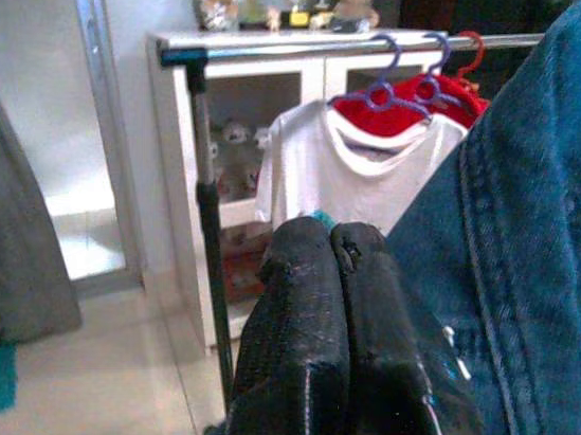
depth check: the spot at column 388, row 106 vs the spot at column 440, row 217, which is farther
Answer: the spot at column 388, row 106
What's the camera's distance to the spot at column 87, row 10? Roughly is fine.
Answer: 1092 mm
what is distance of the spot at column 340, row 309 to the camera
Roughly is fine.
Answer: 65 mm
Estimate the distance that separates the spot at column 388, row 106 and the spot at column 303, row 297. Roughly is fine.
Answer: 632 mm
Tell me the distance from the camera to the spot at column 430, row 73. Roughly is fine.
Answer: 693 mm
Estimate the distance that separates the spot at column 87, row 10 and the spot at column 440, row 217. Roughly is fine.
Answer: 1247 mm
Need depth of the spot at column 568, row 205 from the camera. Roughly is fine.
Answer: 119 mm
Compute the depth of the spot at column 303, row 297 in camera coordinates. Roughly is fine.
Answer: 65 mm
